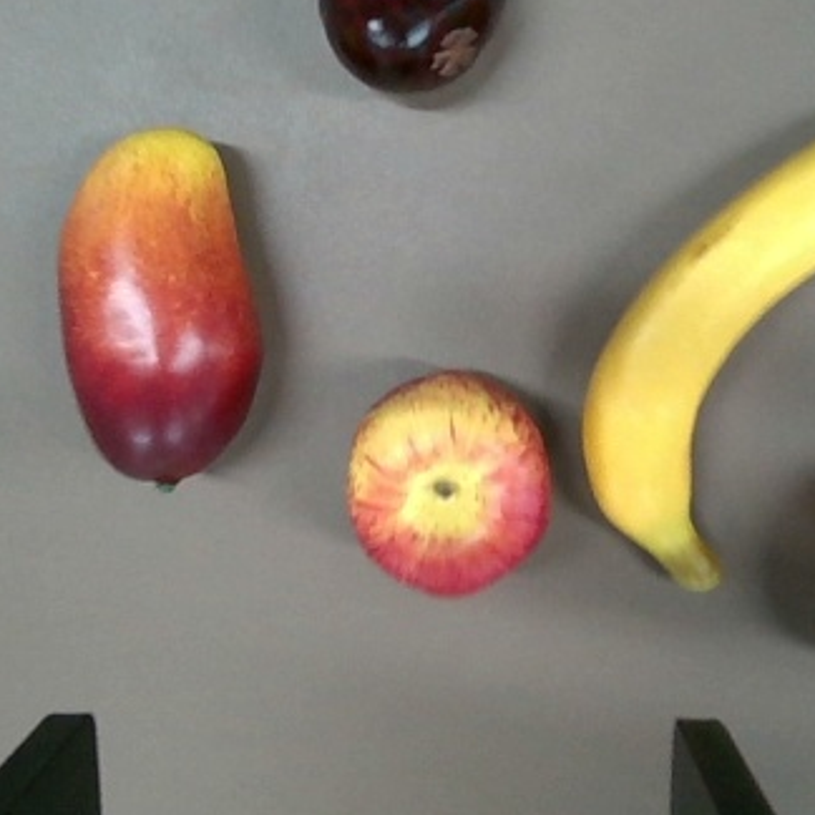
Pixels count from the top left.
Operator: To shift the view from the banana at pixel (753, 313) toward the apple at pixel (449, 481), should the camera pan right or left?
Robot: Left.
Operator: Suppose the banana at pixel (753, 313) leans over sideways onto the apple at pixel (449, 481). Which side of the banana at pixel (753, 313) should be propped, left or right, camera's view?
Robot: Left.
